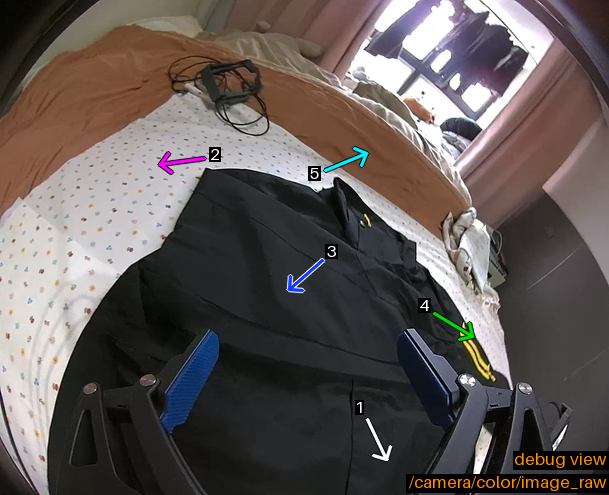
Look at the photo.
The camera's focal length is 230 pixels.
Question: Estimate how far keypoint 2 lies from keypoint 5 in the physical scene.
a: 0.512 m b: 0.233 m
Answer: a

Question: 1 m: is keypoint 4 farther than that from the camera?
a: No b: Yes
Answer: a

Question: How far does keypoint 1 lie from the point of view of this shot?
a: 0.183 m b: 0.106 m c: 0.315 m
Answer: a

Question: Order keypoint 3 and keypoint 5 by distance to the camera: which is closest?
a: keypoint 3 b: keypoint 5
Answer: a

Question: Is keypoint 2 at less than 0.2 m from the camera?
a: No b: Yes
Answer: a

